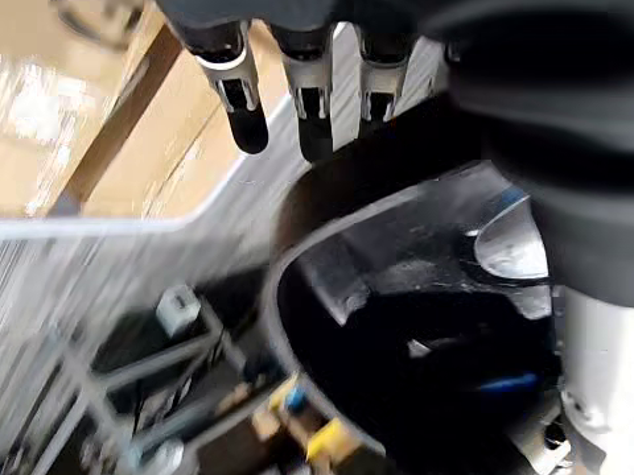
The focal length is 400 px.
[request] Could you tell me how far apart the surface at (x=576, y=213) and the surface at (x=300, y=16) really are?
a. 1.4 inches
b. 5.2 inches
c. 2.7 inches
[reply] c.
[request] Is it more than 2.9 inches from the camera to the surface at (x=399, y=54)?
a. No
b. Yes
[reply] b.
[request] Where along the depth axis is the surface at (x=506, y=272), counting from the camera?
a. 7.3 inches
b. 16.9 inches
c. 4.8 inches
d. 11.1 inches
[reply] d.
[request] The surface at (x=122, y=69) is less than 30 inches from camera, true?
a. No
b. Yes
[reply] b.
[request] Give me the range from the camera to the surface at (x=576, y=213).
a. 2.7 inches
b. 5.6 inches
c. 11.5 inches
[reply] a.
[request] Where along the depth axis is the surface at (x=300, y=16), counting from the camera?
a. 3.4 inches
b. 6.5 inches
c. 23.9 inches
d. 12.4 inches
[reply] a.
